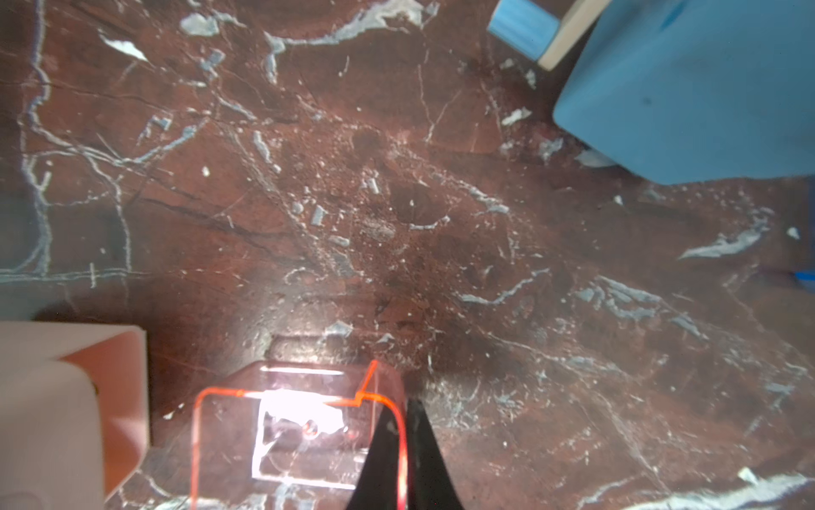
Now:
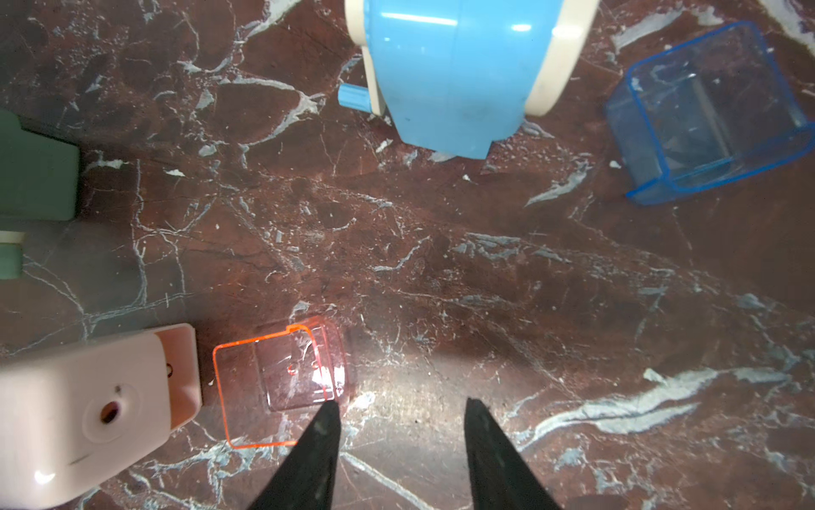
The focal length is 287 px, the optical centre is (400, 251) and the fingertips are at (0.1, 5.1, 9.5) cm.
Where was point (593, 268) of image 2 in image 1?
[729, 352]
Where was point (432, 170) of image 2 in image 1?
[576, 176]
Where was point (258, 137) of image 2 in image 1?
[305, 32]
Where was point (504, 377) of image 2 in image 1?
[594, 458]
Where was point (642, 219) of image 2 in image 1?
[798, 305]
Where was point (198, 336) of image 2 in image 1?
[150, 344]
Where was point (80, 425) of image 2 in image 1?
out of view
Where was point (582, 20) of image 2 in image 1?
out of view
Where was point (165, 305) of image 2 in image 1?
[88, 283]
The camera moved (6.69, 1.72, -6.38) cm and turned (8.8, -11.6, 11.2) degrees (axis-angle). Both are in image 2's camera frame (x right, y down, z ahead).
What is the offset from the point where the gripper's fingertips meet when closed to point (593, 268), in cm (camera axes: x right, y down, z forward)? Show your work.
Same point in image 1: (729, 352)
Lens distortion: small
With the camera's turn undone = (729, 352) rotated by (-8.8, 11.6, -11.2) degrees = (967, 348)
Parallax in x = 967 - 593 = 374 px
Pixels from centre = 967 - 400 = 567 px
Depth = (focal length * move right - pixels from centre * move ahead) / parallax = (287 * 6.69 - 567 * (-6.38)) / 374 = (1920.03 - (-3617.46)) / 374 = 5537.49 / 374 = 14.8 cm
Right of the camera = (x - centre x) * depth / focal length = (593 - 400) * 14.8 / 287 = 10.0 cm
Down from the camera = (y - centre y) * depth / focal length = (268 - 251) * 14.8 / 287 = 0.9 cm
From the fingertips = (right, down, depth) - fingertips = (10.0, 0.9, 14.8) - (0.1, 5.1, 9.5) = (9.9, -4.2, 5.3) cm
Would the fingertips close on that exact spot? no
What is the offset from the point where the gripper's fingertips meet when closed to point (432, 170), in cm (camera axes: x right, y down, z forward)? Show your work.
Same point in image 1: (576, 176)
Lens distortion: small
With the camera's turn undone = (576, 176) rotated by (-8.8, 11.6, -11.2) degrees = (641, 171)
Parallax in x = 641 - 432 = 209 px
Pixels from centre = 641 - 400 = 241 px
Depth = (focal length * move right - pixels from centre * move ahead) / parallax = (287 * 6.69 - 241 * (-6.38)) / 209 = (1920.03 - (-1537.58)) / 209 = 3457.61 / 209 = 16.5 cm
Right of the camera ≈ 1.8 cm
Down from the camera ≈ -4.3 cm
From the fingertips = (right, down, depth) - fingertips = (1.8, -4.3, 16.5) - (0.1, 5.1, 9.5) = (1.7, -9.4, 7.0) cm
Would the fingertips close on that exact spot? no
